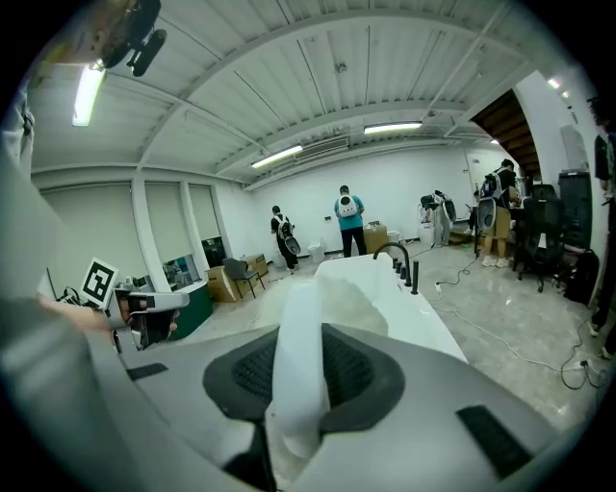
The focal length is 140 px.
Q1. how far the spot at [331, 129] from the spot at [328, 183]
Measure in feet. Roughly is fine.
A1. 4 feet

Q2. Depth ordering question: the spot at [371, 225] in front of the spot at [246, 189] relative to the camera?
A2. yes

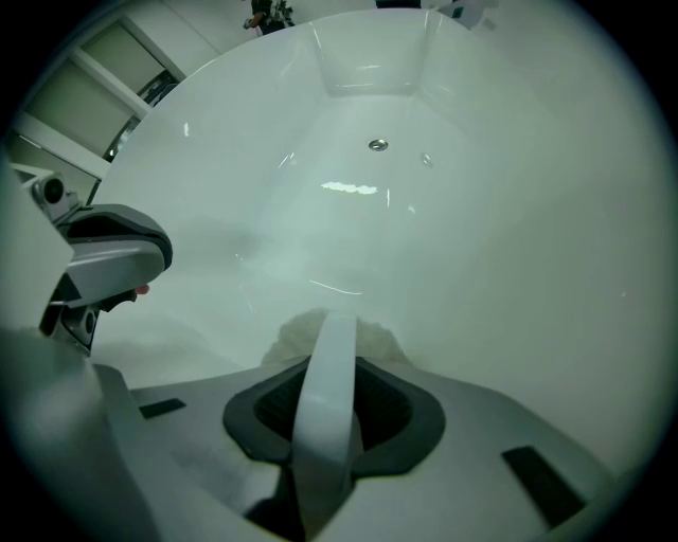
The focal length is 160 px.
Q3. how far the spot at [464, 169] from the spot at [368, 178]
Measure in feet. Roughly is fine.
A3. 1 foot

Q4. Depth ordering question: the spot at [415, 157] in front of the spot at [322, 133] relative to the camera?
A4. yes

